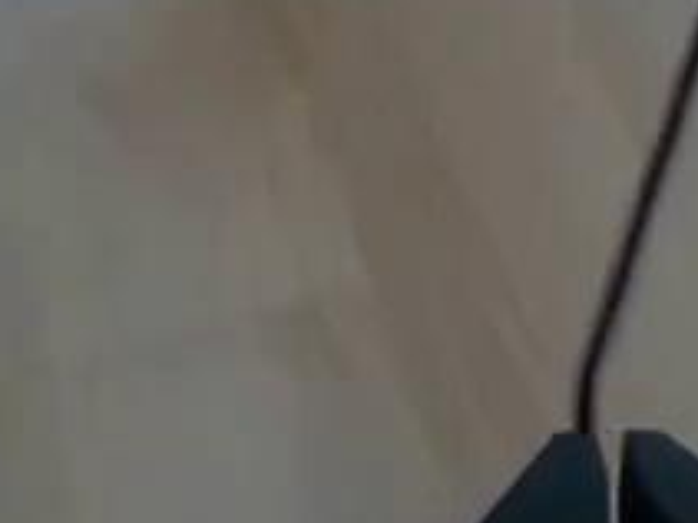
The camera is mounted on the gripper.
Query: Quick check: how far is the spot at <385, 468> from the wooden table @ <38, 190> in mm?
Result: ~67 millimeters
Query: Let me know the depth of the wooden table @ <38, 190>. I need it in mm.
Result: ~162 millimeters
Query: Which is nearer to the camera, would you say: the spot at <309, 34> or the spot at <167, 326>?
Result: The spot at <167, 326>
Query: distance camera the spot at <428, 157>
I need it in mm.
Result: ~159 millimeters
